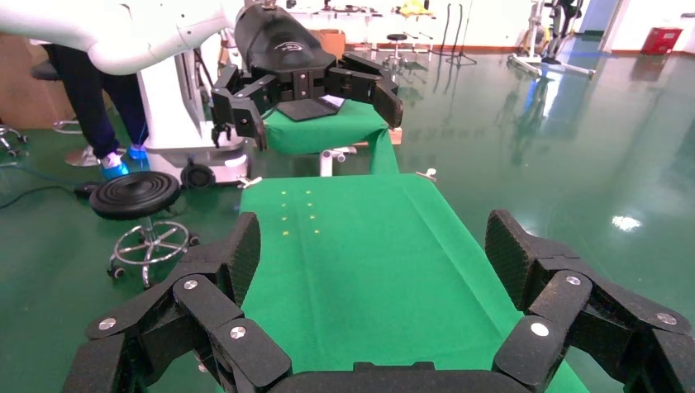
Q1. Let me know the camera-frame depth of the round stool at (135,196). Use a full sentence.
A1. By my estimate, the round stool at (135,196) is 1.291m from the camera.

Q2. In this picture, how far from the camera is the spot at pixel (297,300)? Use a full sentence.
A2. The spot at pixel (297,300) lies at roughly 0.685m from the camera.

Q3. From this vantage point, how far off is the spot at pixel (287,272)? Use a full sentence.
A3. The distance from the camera to the spot at pixel (287,272) is 0.753m.

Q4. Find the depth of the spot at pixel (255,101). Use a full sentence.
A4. The spot at pixel (255,101) has a depth from the camera of 0.273m.

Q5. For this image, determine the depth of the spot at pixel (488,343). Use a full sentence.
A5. From the viewpoint of this photo, the spot at pixel (488,343) is 0.598m away.

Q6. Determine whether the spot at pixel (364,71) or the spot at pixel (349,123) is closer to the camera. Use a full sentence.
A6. In the depth comparison of the spot at pixel (364,71) and the spot at pixel (349,123), the closer one is the spot at pixel (364,71).

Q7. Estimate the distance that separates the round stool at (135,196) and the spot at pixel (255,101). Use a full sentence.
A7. The straight-line distance between the round stool at (135,196) and the spot at pixel (255,101) is 1.233m.

